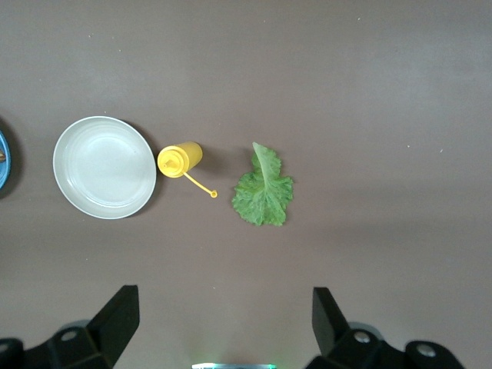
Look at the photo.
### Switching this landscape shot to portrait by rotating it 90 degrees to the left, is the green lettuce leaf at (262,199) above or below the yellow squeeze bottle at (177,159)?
above

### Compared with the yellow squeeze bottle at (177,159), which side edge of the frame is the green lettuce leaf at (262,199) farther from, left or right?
left

